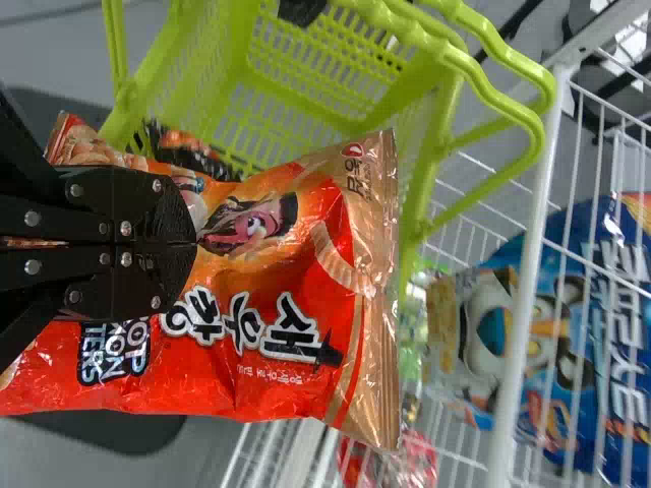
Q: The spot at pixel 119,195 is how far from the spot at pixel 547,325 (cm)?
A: About 41.0 cm, straight-line.
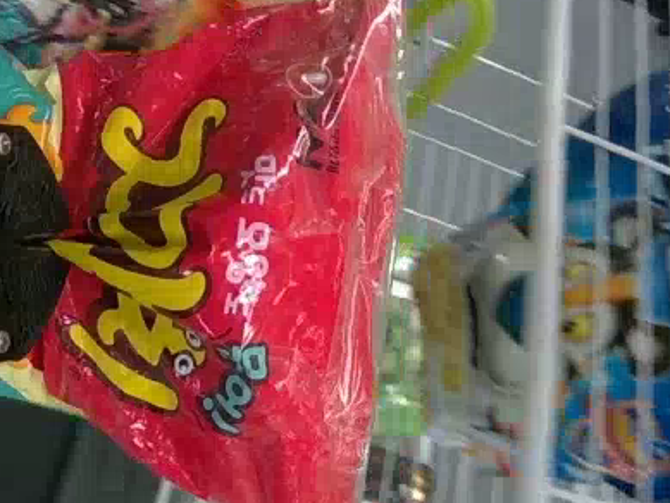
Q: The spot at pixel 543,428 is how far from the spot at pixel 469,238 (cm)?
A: About 29.1 cm, straight-line.
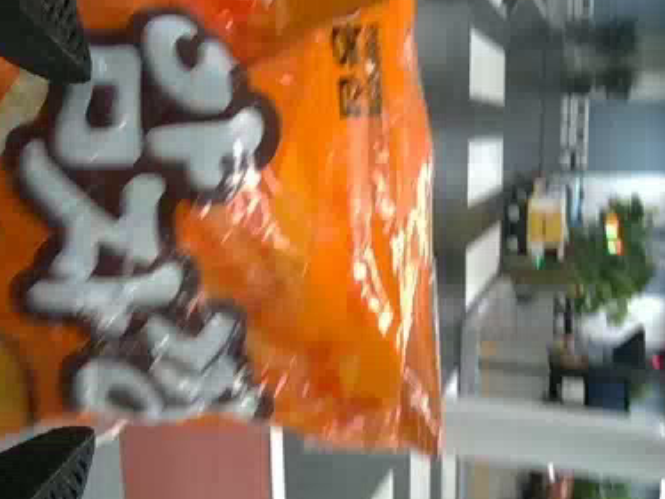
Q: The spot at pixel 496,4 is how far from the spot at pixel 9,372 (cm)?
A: About 694.6 cm, straight-line.
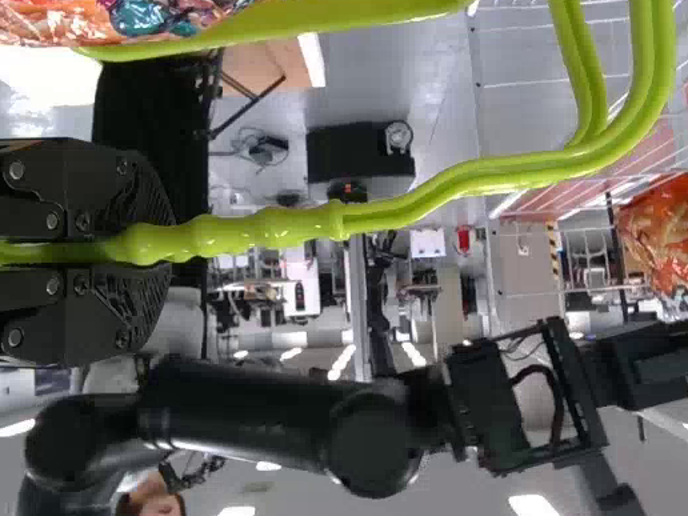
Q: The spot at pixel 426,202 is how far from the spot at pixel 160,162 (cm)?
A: About 140.4 cm, straight-line.
